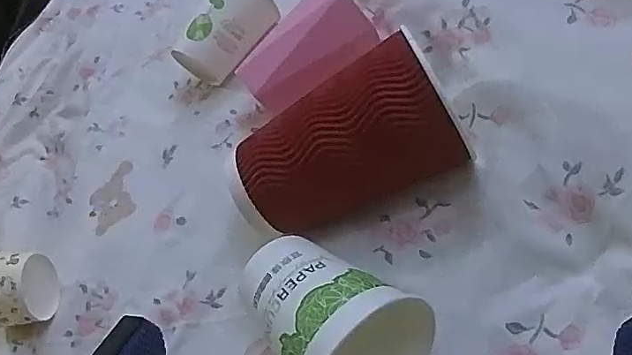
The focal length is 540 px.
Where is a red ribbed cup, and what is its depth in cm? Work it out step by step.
Location: (375, 130)
Endpoints: (236, 203), (439, 93)
Size in the image = √((439 − 236)² + (203 − 93)²) = 231 px
True size ≈ 12.6 cm
Depth = focal length × true size / size in the image = 540 × 12.6 / 231 = 29.5 cm
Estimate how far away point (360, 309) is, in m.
0.216
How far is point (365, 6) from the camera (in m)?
0.413
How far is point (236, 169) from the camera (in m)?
0.296
